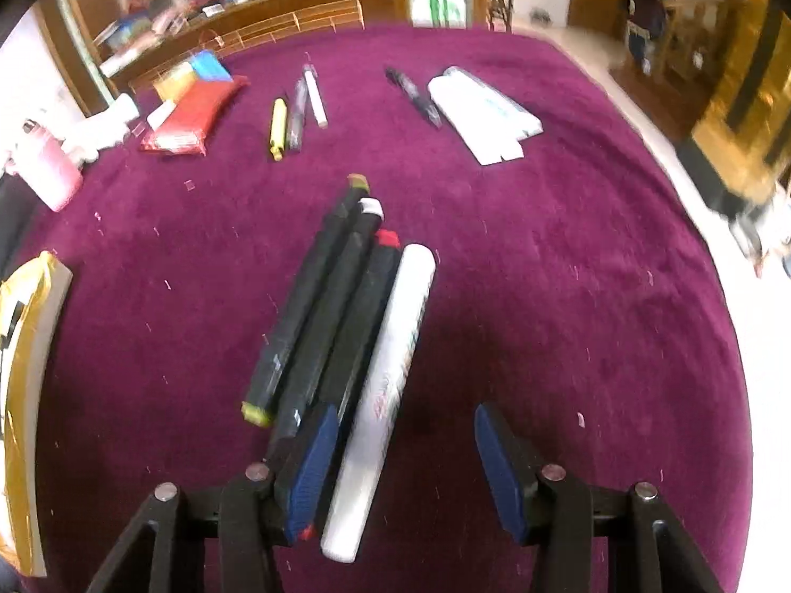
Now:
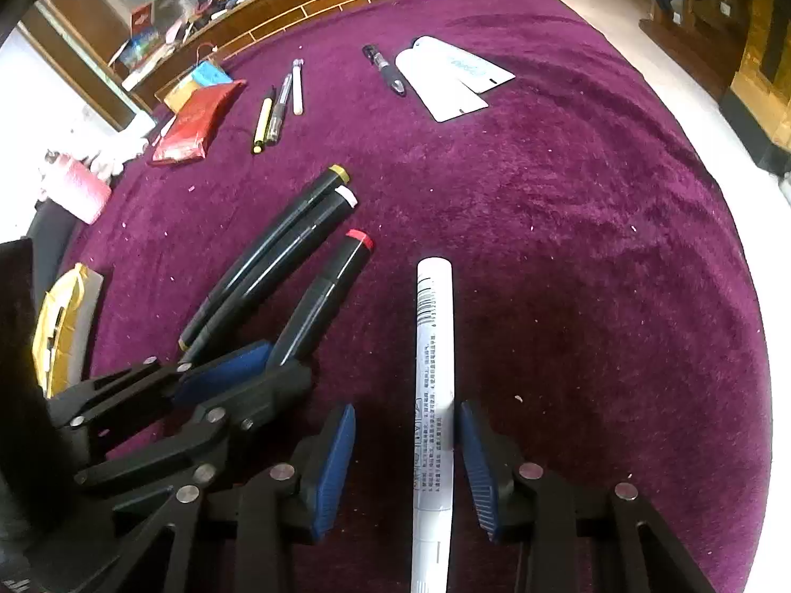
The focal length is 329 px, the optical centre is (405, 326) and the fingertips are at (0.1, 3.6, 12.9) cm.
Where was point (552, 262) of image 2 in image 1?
[594, 304]
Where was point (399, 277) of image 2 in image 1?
[462, 302]
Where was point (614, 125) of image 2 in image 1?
[629, 182]
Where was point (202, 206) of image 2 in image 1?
[207, 206]
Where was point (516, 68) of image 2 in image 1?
[544, 119]
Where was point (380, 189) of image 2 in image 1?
[429, 216]
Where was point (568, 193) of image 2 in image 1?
[599, 242]
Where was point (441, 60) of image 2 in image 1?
[477, 97]
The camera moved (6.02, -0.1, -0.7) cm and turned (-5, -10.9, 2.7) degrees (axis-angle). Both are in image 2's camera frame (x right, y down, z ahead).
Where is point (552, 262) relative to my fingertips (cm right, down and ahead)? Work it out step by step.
In image 1: (594, 304)
Lens distortion: too large to triangulate
Estimated depth ≈ 13.8 cm
Right of the camera ≈ 6.8 cm
Down from the camera ≈ -2.9 cm
From the fingertips = (right, down, depth) - fingertips = (6.8, -2.9, 13.8) - (0.1, 3.6, 12.9) = (6.7, -6.5, 0.9) cm
Would closing now pinch that exact spot? no
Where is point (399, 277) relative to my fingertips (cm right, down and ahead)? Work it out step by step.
In image 1: (462, 302)
Lens distortion: small
Corrected for the turn = (462, 302) rotated by (5, 10.9, -2.7) degrees = (529, 266)
Shift in x = 529 - 399 = 130 px
Pixels from centre = 529 - 405 = 124 px
Depth = (focal length * move right - pixels from centre * move ahead) / shift = (329 * 6.02 - 124 * (-0.7)) / 130 = (1980.58 - (-86.8)) / 130 = 2067.38 / 130 = 15.9 cm
Right of the camera = (x - centre x) * depth / focal length = (399 - 405) * 15.9 / 329 = -0.3 cm
Down from the camera = (y - centre y) * depth / focal length = (277 - 326) * 15.9 / 329 = -2.4 cm
From the fingertips = (right, down, depth) - fingertips = (-0.3, -2.4, 15.9) - (0.1, 3.6, 12.9) = (-0.4, -6.0, 3.0) cm
Would closing now pinch that exact spot? no
